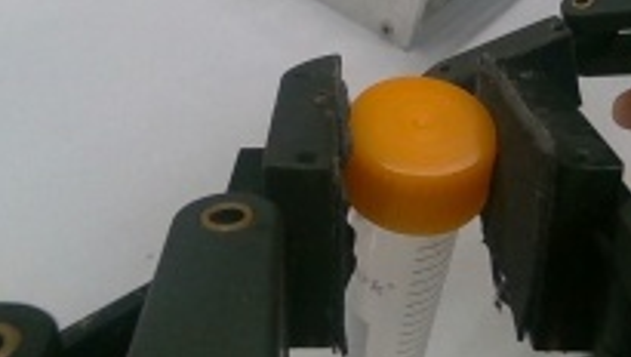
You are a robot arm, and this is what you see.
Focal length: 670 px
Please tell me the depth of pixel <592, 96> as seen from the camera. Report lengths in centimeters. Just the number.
32.3
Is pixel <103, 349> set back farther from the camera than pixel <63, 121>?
nope
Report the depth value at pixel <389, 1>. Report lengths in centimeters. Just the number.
31.9
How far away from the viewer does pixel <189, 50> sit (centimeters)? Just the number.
31.4
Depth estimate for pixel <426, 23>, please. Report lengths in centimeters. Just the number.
33.1
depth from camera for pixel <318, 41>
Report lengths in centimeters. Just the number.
32.8
